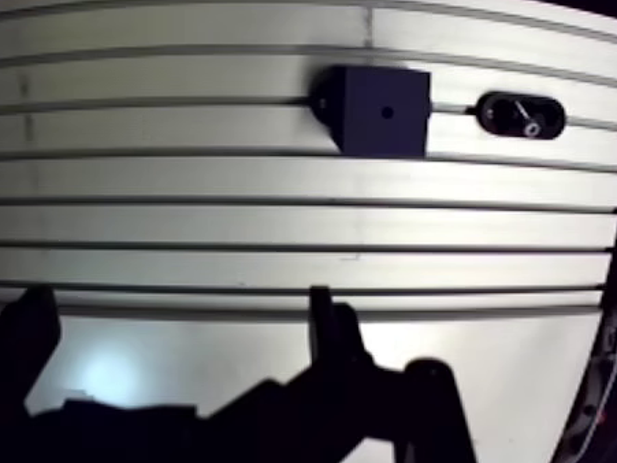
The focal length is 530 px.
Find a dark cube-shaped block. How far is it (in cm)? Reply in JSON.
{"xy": [370, 102], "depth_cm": 42.4}
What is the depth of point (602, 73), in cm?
47.6
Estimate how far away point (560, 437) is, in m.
0.630
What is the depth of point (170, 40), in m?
0.469
